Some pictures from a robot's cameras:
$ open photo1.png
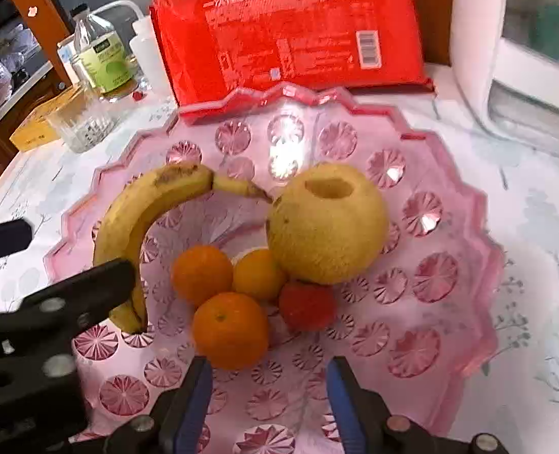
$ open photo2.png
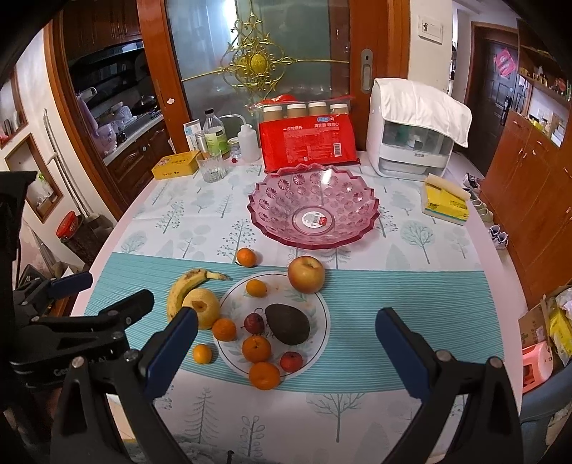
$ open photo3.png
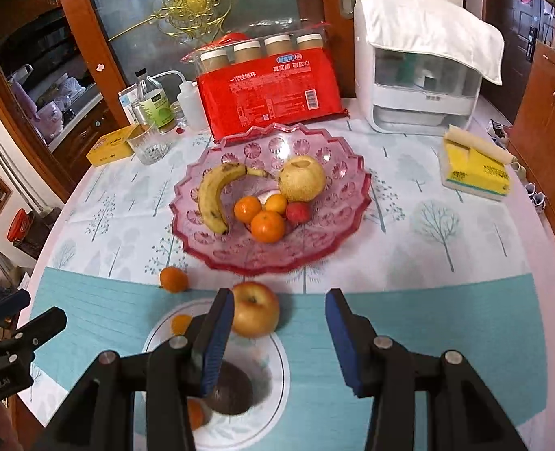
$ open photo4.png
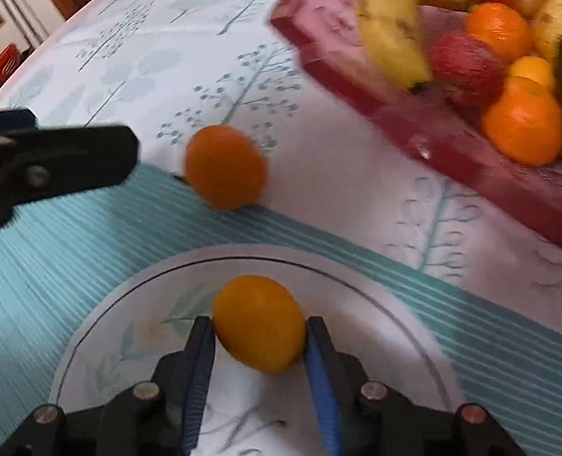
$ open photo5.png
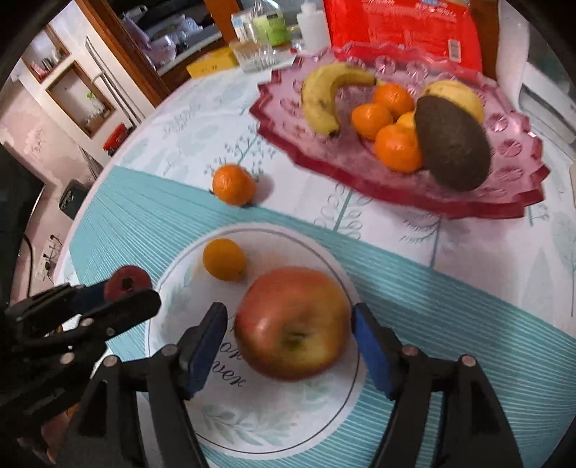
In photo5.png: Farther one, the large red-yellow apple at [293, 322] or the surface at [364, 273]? surface at [364, 273]
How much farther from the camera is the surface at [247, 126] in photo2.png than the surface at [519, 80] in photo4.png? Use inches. 19.5
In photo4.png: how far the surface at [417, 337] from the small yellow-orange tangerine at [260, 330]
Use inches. 2.5
